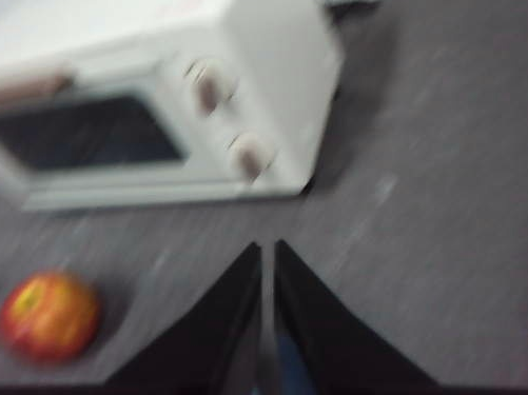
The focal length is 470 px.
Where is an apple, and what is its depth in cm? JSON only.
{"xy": [49, 314], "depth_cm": 36.9}
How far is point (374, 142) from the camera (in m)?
0.460
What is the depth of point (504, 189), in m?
0.367
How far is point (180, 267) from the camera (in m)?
0.431
